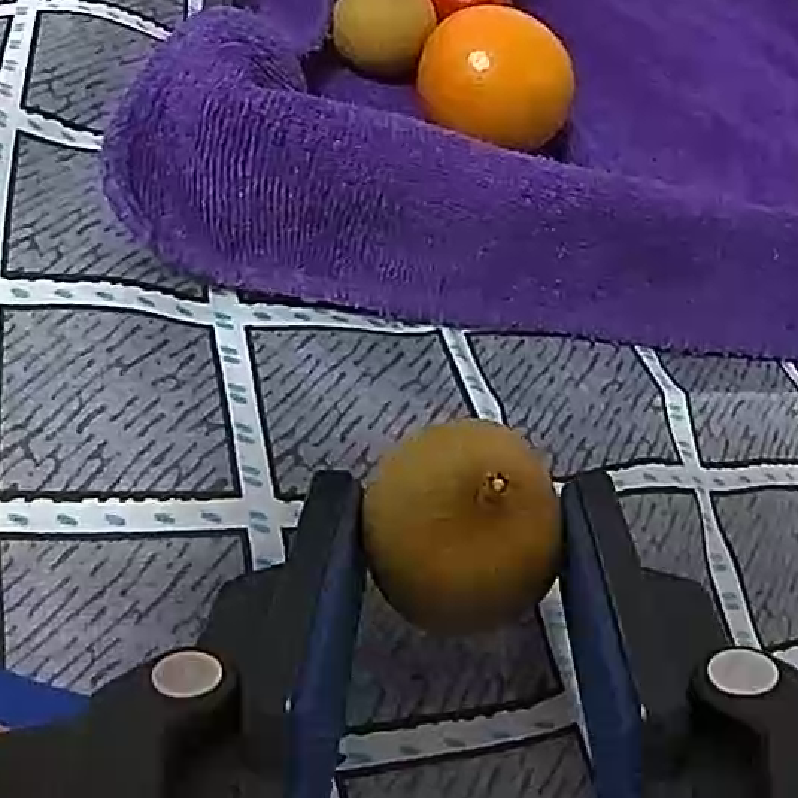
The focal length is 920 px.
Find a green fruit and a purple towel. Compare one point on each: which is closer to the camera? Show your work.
Green fruit: pixel (461, 525), depth ≈ 10.6 cm
Purple towel: pixel (694, 123), depth ≈ 25.8 cm
Compare the depths: 10.6 < 25.8
Closer to the camera: green fruit
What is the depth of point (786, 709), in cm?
7.1
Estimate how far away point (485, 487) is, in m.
0.107
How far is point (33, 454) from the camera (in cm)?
12.0
